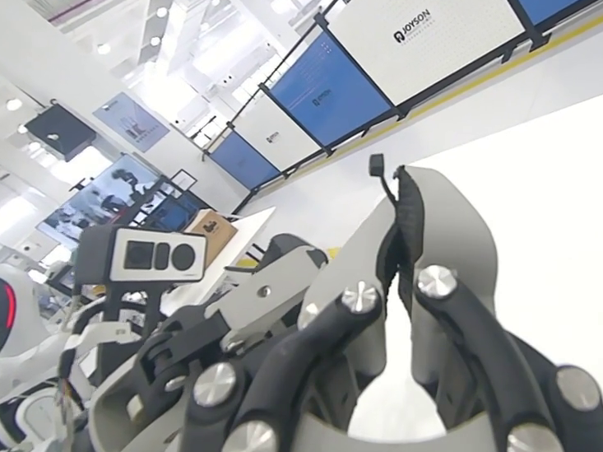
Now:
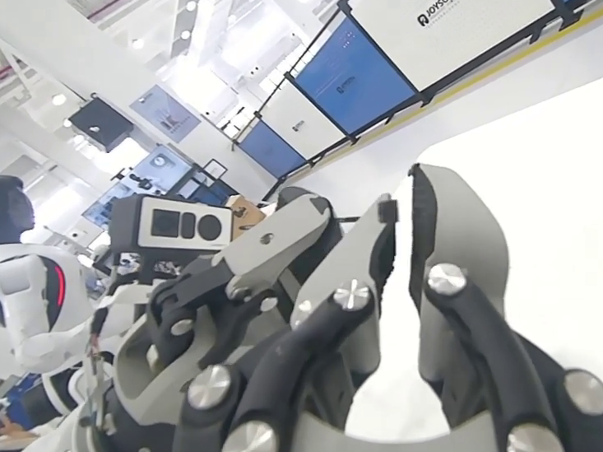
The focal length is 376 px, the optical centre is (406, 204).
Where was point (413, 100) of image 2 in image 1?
[389, 114]
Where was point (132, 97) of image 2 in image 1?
[96, 104]
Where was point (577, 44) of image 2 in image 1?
[546, 66]
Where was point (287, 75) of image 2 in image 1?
[262, 86]
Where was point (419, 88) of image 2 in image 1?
[394, 103]
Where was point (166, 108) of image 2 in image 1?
[132, 116]
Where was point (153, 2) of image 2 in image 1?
[121, 7]
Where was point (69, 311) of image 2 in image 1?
[19, 334]
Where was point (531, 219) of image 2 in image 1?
[507, 240]
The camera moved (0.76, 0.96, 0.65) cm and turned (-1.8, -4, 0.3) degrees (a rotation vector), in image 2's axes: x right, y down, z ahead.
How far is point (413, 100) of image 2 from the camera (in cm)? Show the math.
In image 1: (389, 114)
Lens distortion: small
Without the rotation = (389, 114) rotated by (1.8, 4, -0.3) degrees = (415, 102)
Shift in x = 415 - 413 = 2 px, too small to triangulate
Estimated depth: about 324.1 cm
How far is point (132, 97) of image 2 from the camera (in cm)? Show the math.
In image 1: (96, 104)
Lens distortion: too large to triangulate
Estimated depth: about 472.2 cm
